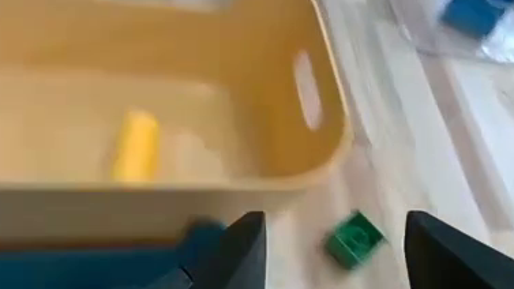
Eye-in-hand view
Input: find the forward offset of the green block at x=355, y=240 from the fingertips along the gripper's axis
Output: Looking down the gripper's axis, the fingertips are behind the green block at x=355, y=240 by 18.7 cm.
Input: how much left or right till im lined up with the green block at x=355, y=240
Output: To be in line with the green block at x=355, y=240, the fingertips should slide 3.6 cm right.
